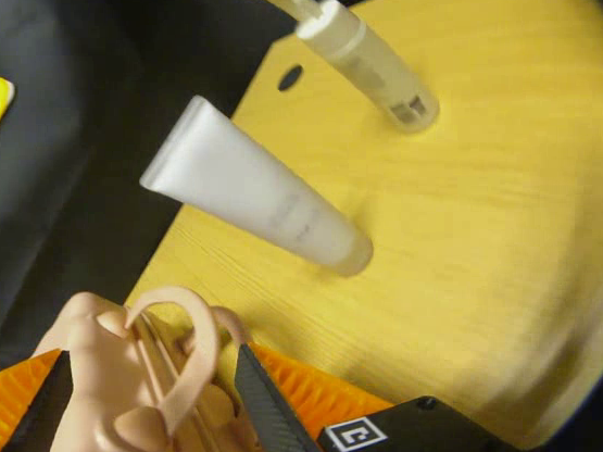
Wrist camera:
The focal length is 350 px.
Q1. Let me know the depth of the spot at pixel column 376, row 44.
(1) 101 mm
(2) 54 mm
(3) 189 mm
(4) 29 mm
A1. 3

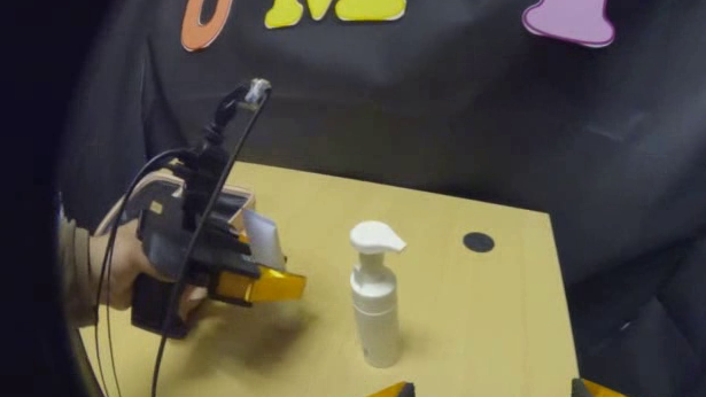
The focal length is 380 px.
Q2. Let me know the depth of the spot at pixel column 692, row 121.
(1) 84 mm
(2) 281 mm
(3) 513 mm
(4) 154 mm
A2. 3

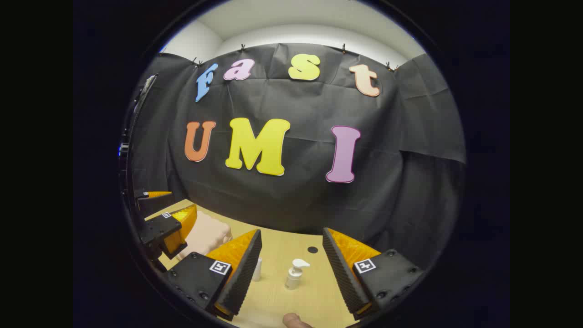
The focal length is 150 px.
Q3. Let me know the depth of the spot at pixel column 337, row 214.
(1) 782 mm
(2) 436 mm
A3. 1

